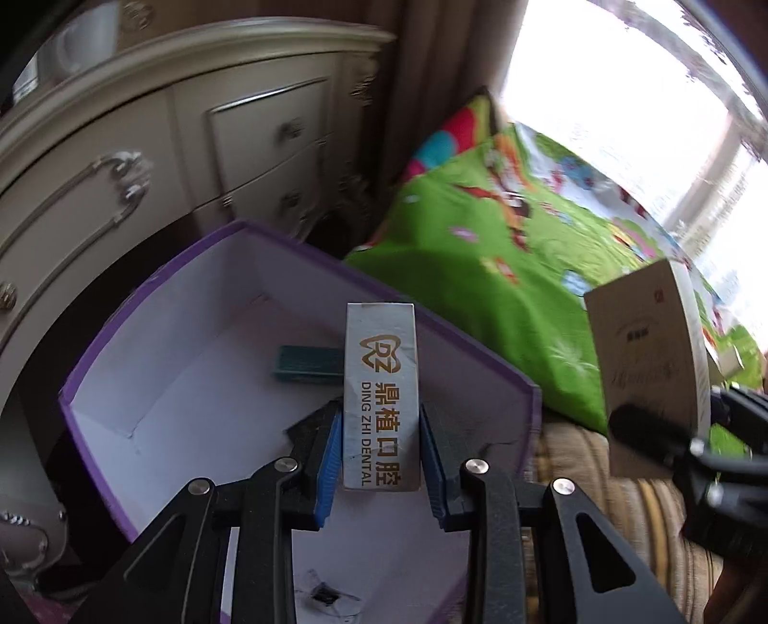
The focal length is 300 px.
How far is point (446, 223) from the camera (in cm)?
23.7
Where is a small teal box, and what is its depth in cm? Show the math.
Location: (310, 369)
Endpoints: (308, 382), (310, 346)
Span in the image = sqrt((310 - 308)**2 + (382 - 346)**2) = 36 px
Real span ~ 3.4 cm
Depth = focal length * real span / span in the image = 300 * 3.4 / 36 = 28.3 cm
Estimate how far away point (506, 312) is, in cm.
21.3
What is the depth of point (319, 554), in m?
0.197
